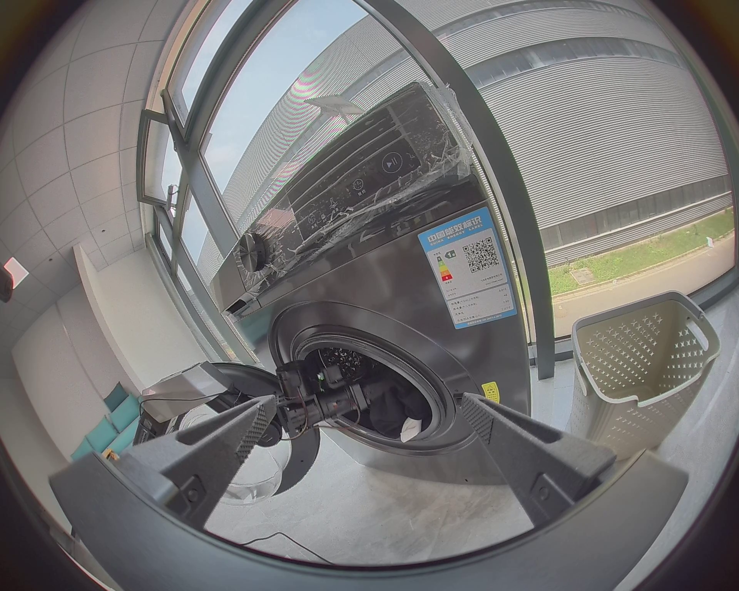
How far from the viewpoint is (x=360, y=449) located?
0.532m

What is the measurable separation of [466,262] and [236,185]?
1.452 meters

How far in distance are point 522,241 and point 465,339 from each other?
16.62 inches

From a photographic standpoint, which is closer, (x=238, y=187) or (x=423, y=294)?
(x=423, y=294)

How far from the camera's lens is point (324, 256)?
0.225m

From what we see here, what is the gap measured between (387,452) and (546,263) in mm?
674

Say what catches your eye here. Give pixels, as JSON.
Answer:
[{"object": "basket", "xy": [639, 361]}, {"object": "open door", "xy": [255, 462]}]

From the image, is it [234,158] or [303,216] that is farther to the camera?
[234,158]

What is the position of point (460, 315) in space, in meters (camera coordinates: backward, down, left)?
(-0.197, 0.022, -0.096)

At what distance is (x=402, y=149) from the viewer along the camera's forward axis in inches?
5.56

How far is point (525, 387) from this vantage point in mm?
201

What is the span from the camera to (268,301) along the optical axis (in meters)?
0.322

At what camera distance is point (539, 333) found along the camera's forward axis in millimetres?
523

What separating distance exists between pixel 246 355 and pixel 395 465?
2.554m

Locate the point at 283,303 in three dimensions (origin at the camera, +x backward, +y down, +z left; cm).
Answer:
(-30.8, 1.3, 13.7)

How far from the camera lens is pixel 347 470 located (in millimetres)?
647

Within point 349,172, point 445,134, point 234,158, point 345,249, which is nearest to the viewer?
point 445,134

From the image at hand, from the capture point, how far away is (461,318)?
198mm
